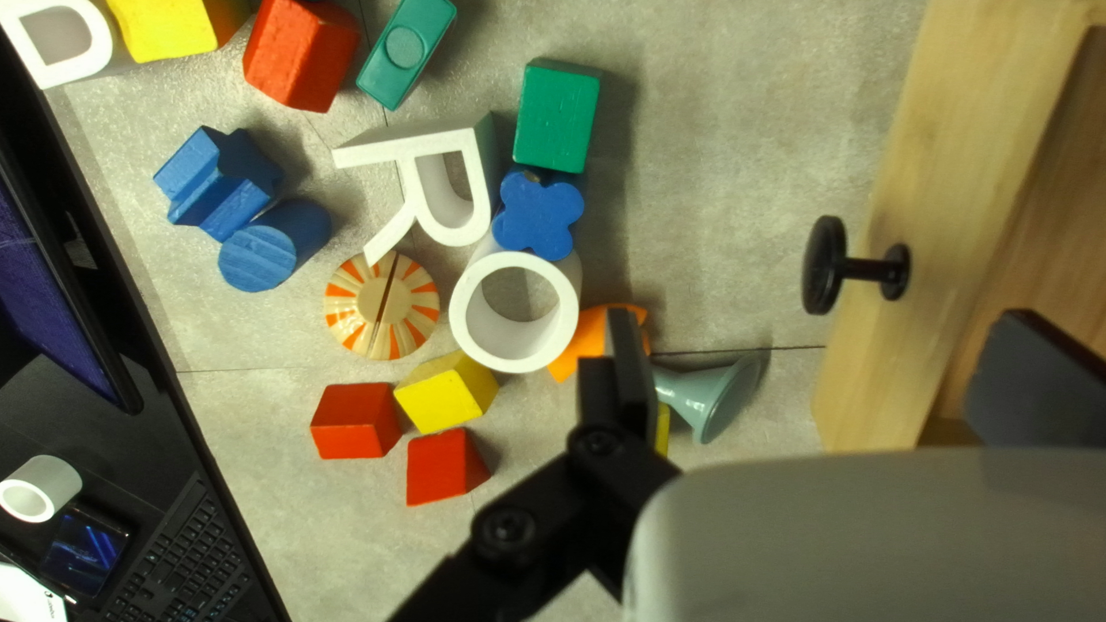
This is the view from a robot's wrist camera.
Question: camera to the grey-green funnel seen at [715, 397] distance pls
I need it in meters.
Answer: Somewhere near 0.304 meters.

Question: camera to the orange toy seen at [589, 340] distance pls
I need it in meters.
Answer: Somewhere near 0.314 meters.

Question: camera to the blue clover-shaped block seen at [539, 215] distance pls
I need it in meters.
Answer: Somewhere near 0.269 meters.

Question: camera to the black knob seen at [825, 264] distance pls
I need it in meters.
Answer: Somewhere near 0.183 meters.

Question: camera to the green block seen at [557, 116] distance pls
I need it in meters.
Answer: Somewhere near 0.255 meters.

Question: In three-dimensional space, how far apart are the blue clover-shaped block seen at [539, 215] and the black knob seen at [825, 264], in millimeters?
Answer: Roughly 126 millimeters.

